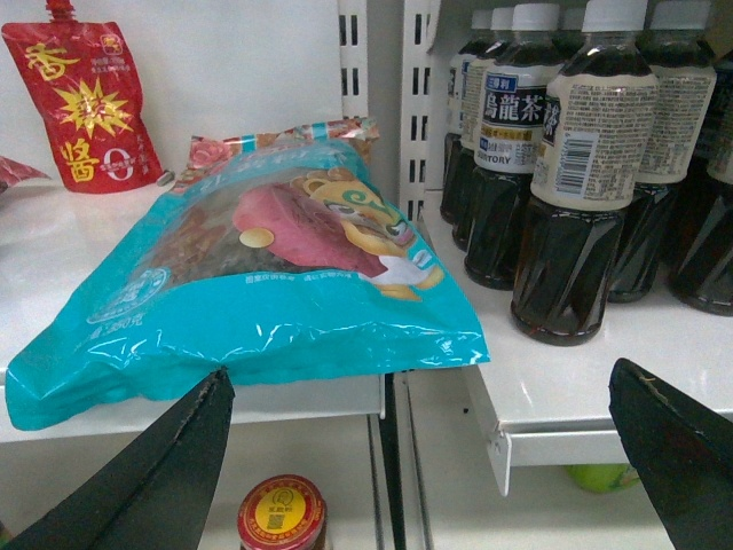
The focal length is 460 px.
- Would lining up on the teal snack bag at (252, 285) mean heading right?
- no
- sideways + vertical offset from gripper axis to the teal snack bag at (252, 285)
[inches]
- Shift 2.7 in to the left and 1.6 in down.
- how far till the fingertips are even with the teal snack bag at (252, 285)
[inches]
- Close to 4.5 in.
